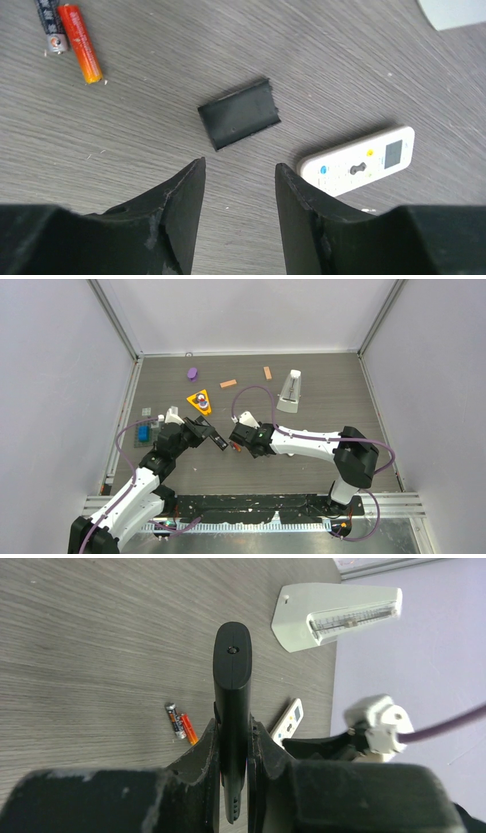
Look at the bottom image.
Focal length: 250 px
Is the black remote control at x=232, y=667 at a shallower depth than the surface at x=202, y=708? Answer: yes
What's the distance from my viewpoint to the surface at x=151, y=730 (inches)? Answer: 10.1in
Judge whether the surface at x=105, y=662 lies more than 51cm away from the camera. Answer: no
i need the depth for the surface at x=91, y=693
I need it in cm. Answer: 20.7cm
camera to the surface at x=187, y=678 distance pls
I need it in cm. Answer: 29.3cm
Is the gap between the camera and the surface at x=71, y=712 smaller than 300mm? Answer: yes
